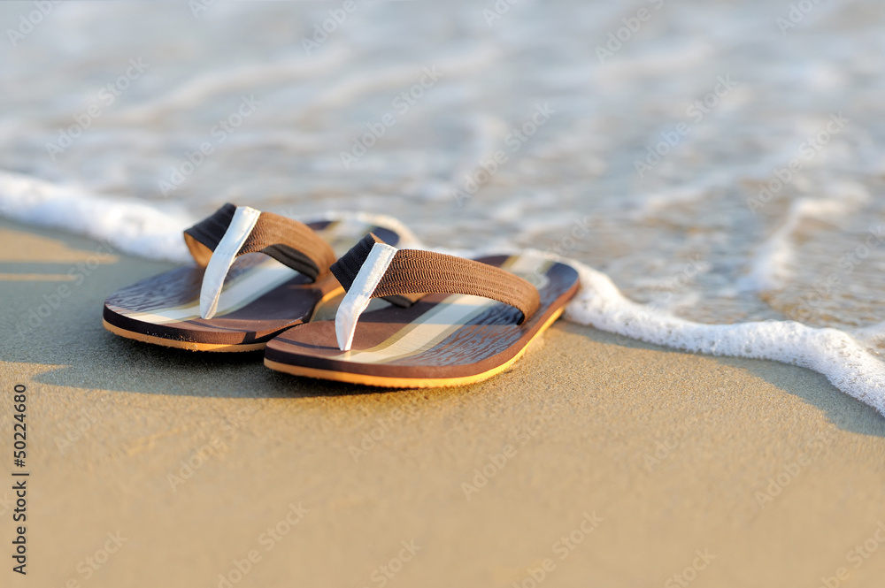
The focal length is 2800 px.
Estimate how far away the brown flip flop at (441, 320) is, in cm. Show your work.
Edge pixels: (266, 366), (579, 285)
True span: about 22.3 cm
Span in the image = sqrt((579 - 266)^2 + (366 - 285)^2) = 323 px
Distance from the camera = focal length * true span / span in the image = 2800 * 22.3 / 323 = 193.3 cm
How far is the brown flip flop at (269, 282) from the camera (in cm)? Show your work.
Edge pixels: (108, 329), (404, 230)
True span: about 22.1 cm
Span in the image = sqrt((404 - 108)^2 + (329 - 230)^2) = 312 px
Distance from the camera = focal length * true span / span in the image = 2800 * 22.1 / 312 = 198.3 cm
